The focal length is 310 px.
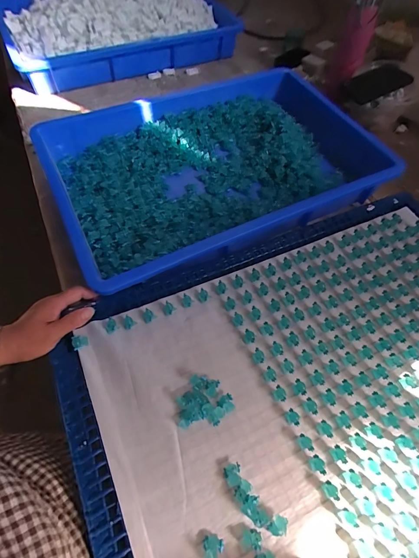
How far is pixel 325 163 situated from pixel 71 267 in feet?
1.672

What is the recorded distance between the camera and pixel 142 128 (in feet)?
1.974

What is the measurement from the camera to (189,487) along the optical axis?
312 mm

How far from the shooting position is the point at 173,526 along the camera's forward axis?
11.60 inches

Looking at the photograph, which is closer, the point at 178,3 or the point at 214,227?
the point at 214,227

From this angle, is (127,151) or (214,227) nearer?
(214,227)

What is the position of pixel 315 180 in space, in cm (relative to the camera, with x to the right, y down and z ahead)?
(19.8, -18.5, 58.4)

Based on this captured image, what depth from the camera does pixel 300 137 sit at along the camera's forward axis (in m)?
0.630

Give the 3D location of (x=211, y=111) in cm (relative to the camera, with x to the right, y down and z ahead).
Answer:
(0.5, -34.3, 64.0)

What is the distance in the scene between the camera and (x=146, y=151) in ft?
1.931

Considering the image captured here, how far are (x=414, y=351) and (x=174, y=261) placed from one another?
326 millimetres

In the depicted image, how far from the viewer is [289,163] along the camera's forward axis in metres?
0.586

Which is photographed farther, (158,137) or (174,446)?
(158,137)

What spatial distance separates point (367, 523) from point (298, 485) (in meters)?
0.074

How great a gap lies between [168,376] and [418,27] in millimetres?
1114

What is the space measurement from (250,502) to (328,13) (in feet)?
3.776

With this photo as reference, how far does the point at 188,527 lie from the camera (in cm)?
29.6

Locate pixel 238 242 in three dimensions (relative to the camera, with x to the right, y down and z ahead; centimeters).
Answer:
(4.3, -5.3, 46.2)

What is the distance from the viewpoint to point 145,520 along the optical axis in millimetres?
294

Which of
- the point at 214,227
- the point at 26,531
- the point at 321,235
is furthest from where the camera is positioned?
the point at 214,227

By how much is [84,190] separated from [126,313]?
0.873 ft

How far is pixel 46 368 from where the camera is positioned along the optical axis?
114.8 centimetres

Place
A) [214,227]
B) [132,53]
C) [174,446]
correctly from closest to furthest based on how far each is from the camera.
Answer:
[174,446] < [214,227] < [132,53]
